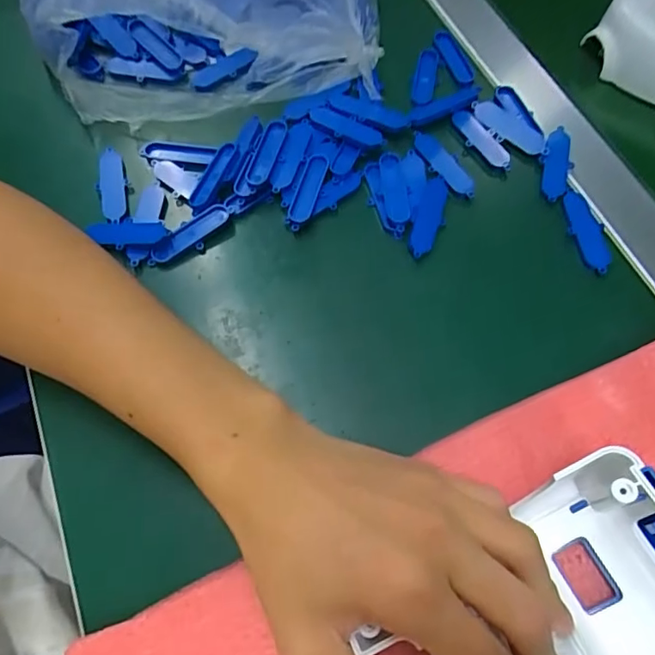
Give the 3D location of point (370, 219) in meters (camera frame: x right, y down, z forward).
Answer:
(0.026, -0.067, 0.325)

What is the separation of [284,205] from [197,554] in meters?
0.204

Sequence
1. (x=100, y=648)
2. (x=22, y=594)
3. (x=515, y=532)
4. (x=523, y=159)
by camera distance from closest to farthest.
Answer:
(x=515, y=532), (x=100, y=648), (x=22, y=594), (x=523, y=159)

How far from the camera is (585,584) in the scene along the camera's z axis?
9.17 inches

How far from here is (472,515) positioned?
0.204 metres

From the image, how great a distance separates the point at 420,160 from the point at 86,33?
0.251 meters

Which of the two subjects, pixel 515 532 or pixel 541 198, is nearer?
pixel 515 532

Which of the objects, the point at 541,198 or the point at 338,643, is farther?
the point at 541,198

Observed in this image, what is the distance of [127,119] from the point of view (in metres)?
0.346

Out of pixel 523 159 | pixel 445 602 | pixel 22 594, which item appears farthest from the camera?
pixel 523 159

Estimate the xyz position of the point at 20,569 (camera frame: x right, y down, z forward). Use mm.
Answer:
(-173, 136, 296)

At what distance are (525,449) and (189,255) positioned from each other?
21.6cm

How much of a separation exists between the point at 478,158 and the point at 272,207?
0.136 meters

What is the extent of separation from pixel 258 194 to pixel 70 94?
0.479 ft

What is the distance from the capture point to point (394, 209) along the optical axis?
1.060 feet

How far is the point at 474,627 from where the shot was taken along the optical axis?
0.580 ft

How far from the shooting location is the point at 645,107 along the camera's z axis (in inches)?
14.37

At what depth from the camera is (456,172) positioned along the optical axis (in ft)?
1.086

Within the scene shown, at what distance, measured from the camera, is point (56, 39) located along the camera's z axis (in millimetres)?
337

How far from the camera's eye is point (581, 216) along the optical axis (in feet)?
1.026

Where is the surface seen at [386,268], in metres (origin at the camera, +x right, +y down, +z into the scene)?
(0.035, -0.035, 0.312)

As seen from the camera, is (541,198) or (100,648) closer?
(100,648)

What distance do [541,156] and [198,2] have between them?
0.246m
